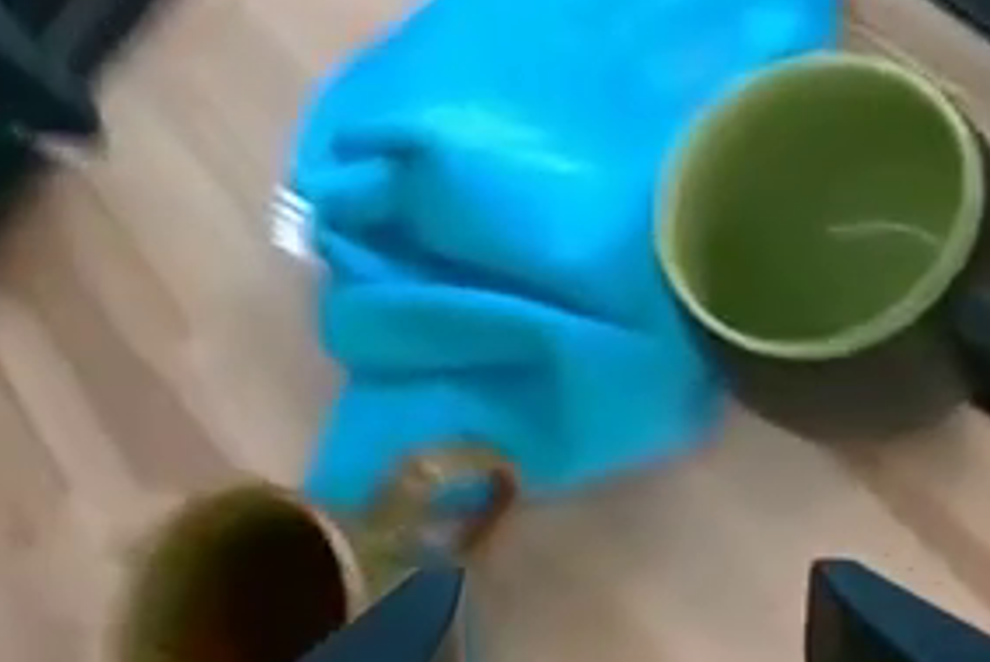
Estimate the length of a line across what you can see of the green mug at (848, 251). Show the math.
Real size ≈ 11.0 cm
Endpoints: (760, 73), (932, 418)
Size in pixels = √((932 - 760)² + (418 - 73)²) = 385 px
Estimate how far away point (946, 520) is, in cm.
37.2
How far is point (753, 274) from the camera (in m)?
0.354
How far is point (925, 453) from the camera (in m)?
0.379
